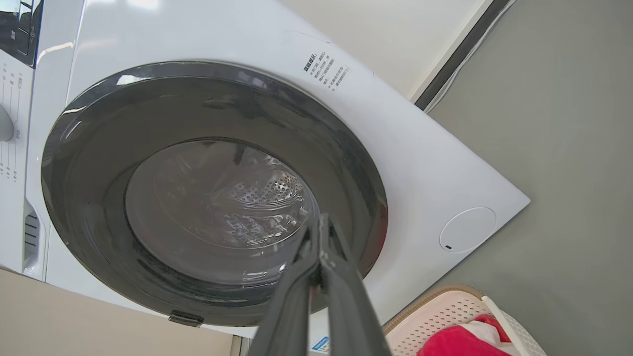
Camera distance of the point at x=317, y=140? -> roughly 264 mm
Looking at this photo, what's the depth of the point at x=368, y=231? -> roughly 322 mm
Find the real distance, not the image one, between the point at x=210, y=51 and the point at x=453, y=213. -> roughly 368 mm
Measured from the camera, is the point at x=453, y=213 farther than the point at x=140, y=198? -> yes
